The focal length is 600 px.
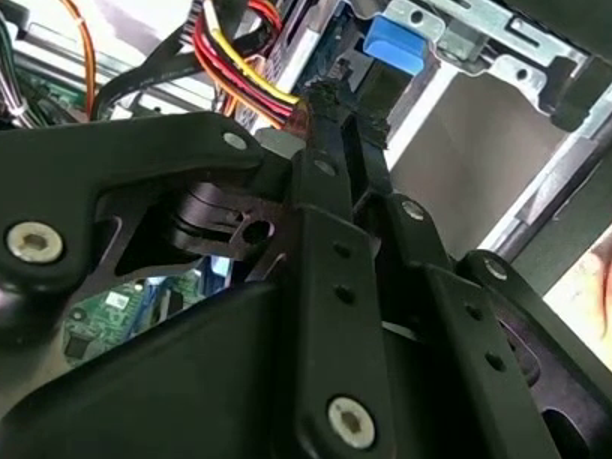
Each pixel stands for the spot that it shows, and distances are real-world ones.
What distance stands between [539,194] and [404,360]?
0.110 meters

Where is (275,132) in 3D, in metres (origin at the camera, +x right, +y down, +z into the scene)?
(-0.007, -0.021, 0.127)

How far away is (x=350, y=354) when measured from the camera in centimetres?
7.5

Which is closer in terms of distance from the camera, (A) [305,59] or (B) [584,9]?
(B) [584,9]

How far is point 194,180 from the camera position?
0.101 meters

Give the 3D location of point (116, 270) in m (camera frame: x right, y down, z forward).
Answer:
(-0.032, 0.007, 0.102)

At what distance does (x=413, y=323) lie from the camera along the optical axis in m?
0.102

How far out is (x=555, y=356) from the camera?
4.17 inches

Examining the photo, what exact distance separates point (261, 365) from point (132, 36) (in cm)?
27.5

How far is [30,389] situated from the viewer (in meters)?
0.068

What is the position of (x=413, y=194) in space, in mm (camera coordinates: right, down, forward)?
(53, -18, 298)

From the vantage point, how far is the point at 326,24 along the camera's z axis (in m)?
0.166

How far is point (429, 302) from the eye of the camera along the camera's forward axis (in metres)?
0.098

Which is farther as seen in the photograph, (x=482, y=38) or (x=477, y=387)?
(x=482, y=38)

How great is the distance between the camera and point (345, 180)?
117 mm

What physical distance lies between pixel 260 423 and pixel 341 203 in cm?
4.9

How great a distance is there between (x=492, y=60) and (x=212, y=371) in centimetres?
12.8

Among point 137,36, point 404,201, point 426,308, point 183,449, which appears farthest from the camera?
point 137,36

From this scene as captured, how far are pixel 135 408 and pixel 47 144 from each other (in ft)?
0.138

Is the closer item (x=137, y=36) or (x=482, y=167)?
(x=482, y=167)

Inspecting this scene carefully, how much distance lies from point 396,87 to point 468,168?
0.308 ft

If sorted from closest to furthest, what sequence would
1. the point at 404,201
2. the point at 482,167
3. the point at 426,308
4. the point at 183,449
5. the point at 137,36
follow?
the point at 183,449
the point at 426,308
the point at 404,201
the point at 482,167
the point at 137,36

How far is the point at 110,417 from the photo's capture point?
6.2cm
